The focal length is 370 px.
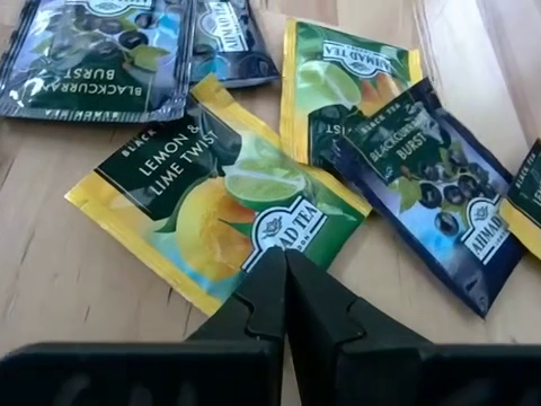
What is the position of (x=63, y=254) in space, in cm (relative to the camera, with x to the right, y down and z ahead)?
(-8.7, 2.2, 14.9)

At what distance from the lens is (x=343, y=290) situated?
3.11 inches

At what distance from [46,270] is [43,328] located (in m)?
0.023

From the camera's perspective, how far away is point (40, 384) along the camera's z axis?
3.4cm

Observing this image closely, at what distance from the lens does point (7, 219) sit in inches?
5.89

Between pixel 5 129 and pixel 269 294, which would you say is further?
pixel 5 129

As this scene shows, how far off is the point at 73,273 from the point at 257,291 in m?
0.107

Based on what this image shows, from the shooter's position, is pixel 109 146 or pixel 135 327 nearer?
pixel 135 327

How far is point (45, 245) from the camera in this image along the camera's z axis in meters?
0.149

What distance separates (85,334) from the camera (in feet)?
0.453

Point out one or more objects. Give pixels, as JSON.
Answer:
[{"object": "blue blackcurrant sachet", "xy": [422, 193]}]

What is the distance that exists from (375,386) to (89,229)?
0.143 metres

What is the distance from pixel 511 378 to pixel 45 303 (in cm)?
15.5

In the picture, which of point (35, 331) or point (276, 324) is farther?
point (35, 331)

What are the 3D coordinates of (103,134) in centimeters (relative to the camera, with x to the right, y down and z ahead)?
(-8.1, -3.3, 17.2)

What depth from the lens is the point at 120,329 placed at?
141 mm

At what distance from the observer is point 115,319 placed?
143 mm

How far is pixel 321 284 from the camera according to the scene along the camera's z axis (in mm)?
81
